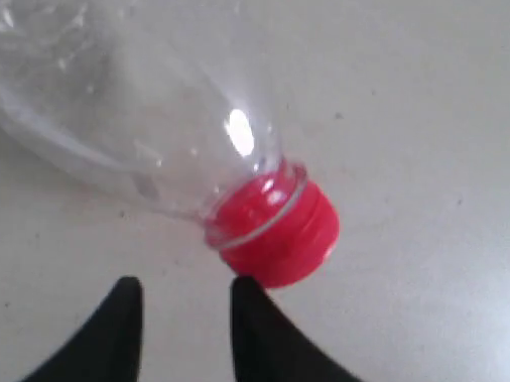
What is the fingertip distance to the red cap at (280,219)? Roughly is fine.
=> That's about 3 cm.
